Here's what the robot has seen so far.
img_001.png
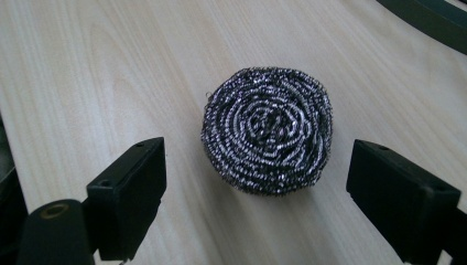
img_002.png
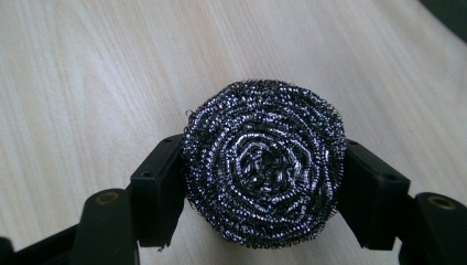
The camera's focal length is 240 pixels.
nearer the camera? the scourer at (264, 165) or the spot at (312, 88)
The scourer at (264, 165) is closest.

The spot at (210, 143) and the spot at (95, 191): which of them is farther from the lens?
The spot at (95, 191) is more distant.

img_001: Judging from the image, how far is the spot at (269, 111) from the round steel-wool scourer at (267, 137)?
My estimate is 1.1 cm.

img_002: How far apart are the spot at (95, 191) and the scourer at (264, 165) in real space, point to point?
roughly 9.3 cm

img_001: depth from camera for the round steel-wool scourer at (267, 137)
The camera is 9.7 cm from the round steel-wool scourer at (267, 137).

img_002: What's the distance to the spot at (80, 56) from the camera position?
12.1 cm.

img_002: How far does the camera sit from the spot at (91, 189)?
The depth is 11.5 cm.

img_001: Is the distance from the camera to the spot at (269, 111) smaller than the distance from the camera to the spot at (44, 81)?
yep

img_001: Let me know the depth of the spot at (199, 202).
About 12.7 cm.

